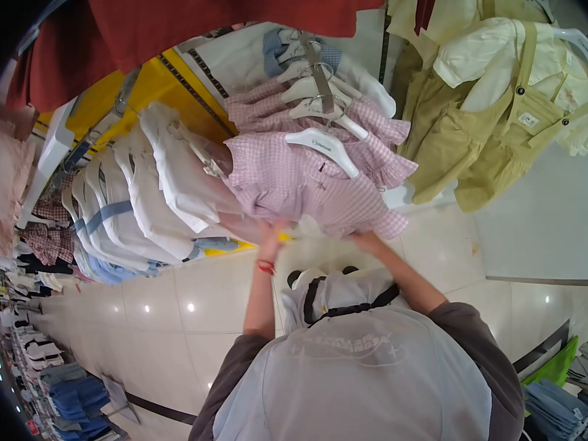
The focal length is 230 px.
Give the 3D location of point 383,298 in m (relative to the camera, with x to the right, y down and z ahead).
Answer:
(0.166, 0.145, 0.382)

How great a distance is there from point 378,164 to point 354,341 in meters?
0.338

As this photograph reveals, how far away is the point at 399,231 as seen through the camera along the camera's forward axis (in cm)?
37.7

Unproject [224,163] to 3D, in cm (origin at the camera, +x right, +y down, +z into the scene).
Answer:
(-18.7, -15.2, 57.4)

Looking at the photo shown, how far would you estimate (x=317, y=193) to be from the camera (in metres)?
0.505

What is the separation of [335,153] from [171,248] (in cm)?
42.2

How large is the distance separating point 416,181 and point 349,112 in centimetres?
49.9

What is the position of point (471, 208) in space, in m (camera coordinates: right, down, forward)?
(0.663, -0.054, 0.658)

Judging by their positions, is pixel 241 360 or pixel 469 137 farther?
pixel 469 137

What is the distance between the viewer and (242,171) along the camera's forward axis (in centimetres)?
45.7

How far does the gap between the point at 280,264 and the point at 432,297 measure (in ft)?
3.363

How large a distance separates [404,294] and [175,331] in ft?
5.568

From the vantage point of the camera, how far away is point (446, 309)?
0.292 m

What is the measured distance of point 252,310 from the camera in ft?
1.343

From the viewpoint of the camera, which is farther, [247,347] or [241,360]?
[247,347]

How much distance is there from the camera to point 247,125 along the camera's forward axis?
438mm

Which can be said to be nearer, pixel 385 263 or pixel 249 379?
pixel 249 379

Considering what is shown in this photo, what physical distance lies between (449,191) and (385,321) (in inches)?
49.29

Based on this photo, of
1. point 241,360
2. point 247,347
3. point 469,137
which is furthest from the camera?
point 469,137

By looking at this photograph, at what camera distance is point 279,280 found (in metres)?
1.317

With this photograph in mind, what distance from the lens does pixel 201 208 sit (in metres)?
0.462

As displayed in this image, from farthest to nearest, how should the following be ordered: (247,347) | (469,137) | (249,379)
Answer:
(469,137)
(247,347)
(249,379)

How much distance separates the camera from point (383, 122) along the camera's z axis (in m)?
0.394
